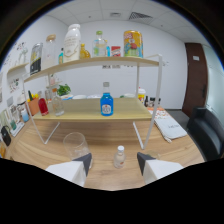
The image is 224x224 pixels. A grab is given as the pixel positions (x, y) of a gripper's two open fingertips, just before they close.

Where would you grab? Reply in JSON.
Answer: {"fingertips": [[109, 153], [130, 156]]}

